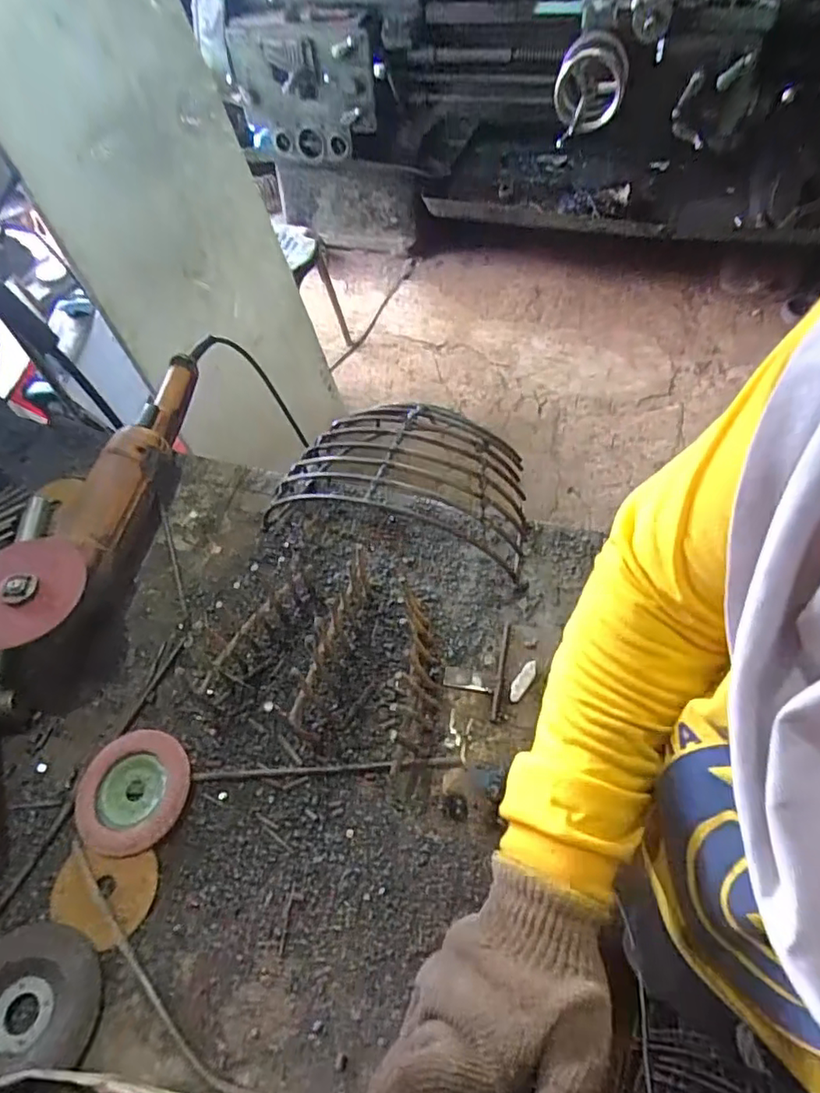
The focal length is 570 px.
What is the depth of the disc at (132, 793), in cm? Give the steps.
Edges: (132, 731), (132, 857)
Real span ≈ 9.9 cm
Span in the image = 857 - 731 = 126 px
Depth = focal length · real span / span in the image = 570 · 9.9 / 126 = 44.8 cm
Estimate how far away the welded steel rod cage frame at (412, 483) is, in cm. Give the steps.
Edges: (281, 478), (527, 533)
Real span ≈ 23.8 cm
Span in the image = √((527 - 281)² + (533 - 478)²) = 252 px
Depth = focal length · real span / span in the image = 570 · 23.8 / 252 = 53.8 cm
